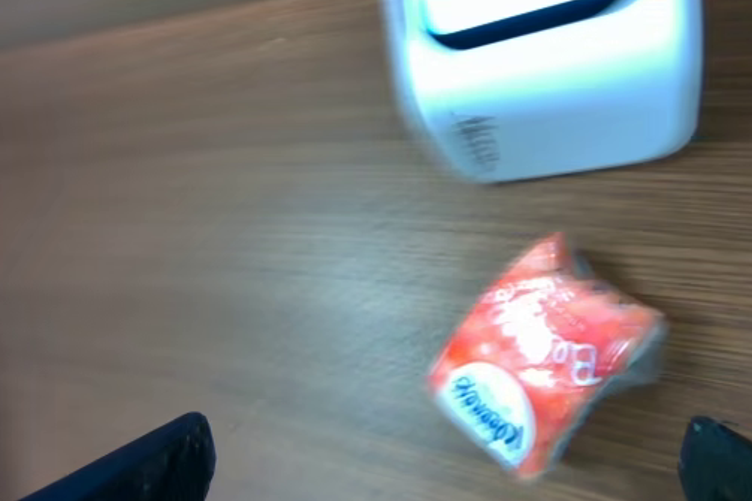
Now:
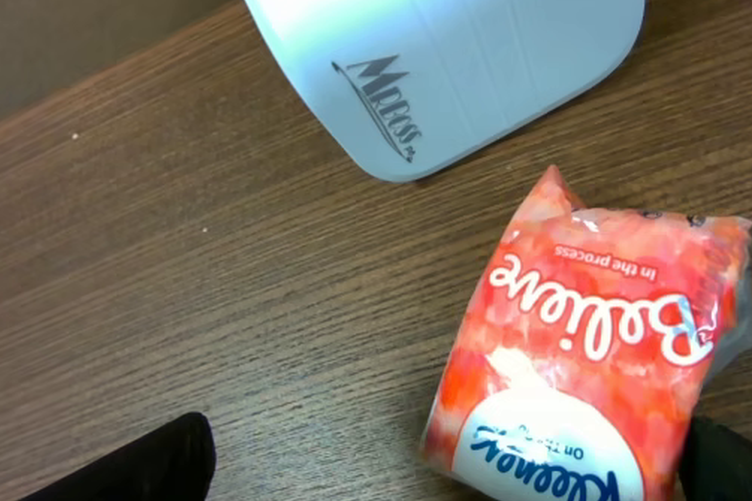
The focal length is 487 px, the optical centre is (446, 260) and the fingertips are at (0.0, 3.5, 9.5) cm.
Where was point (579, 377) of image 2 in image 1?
[521, 370]
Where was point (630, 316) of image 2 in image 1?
[561, 347]
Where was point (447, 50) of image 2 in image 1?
[528, 123]
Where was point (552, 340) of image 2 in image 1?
[514, 344]
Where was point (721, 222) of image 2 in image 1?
[638, 310]
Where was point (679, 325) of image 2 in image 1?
[586, 362]
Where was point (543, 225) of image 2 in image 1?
[536, 272]
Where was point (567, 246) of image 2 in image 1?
[543, 292]
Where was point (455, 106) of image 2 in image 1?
[529, 151]
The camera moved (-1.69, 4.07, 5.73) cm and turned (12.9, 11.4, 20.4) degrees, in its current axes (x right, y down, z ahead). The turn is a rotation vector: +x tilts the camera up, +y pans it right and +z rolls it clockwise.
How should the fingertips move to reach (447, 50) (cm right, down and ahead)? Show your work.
Match in image 1: (528, 123)
Lens distortion: small
Corrected for the turn = (528, 123) rotated by (-12.9, -11.4, -20.4) degrees = (399, 233)
Disparity in y = 233 - 50 = 183 px
Pixels from centre = 233 - 260 = -27 px
Depth = (focal length * move down - pixels from centre * move ahead) / disparity = (487 * 4.07 - (-27) * 5.73) / 183 = (1982.09 - (-154.71)) / 183 = 2136.8 / 183 = 11.7 cm
Right of the camera = (x - centre x) * depth / focal length = (447 - 446) * 11.7 / 487 = 0.0 cm
Down from the camera = (y - centre y) * depth / focal length = (50 - 260) * 11.7 / 487 = -5.0 cm
Offset = (right, down, depth) - fingertips = (0.0, -5.0, 11.7) - (0.0, 3.5, 9.5) = (0.0, -8.5, 2.2) cm
Between the fingers? no
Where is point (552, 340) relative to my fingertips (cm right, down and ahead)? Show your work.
Match in image 1: (514, 344)
Lens distortion: small
Corrected for the turn = (514, 344) rotated by (-12.9, -11.4, -20.4) degrees = (466, 446)
Disparity in y = 446 - 340 = 106 px
Pixels from centre = 446 - 260 = 186 px
Depth = (focal length * move down - pixels from centre * move ahead) / disparity = (487 * 4.07 - 186 * 5.73) / 106 = (1982.09 - 1065.78) / 106 = 916.31 / 106 = 8.6 cm
Right of the camera = (x - centre x) * depth / focal length = (552 - 446) * 8.6 / 487 = 1.9 cm
Down from the camera = (y - centre y) * depth / focal length = (340 - 260) * 8.6 / 487 = 1.4 cm
Offset = (right, down, depth) - fingertips = (1.9, 1.4, 8.6) - (0.0, 3.5, 9.5) = (1.9, -2.1, -0.9) cm
Between the fingers? no
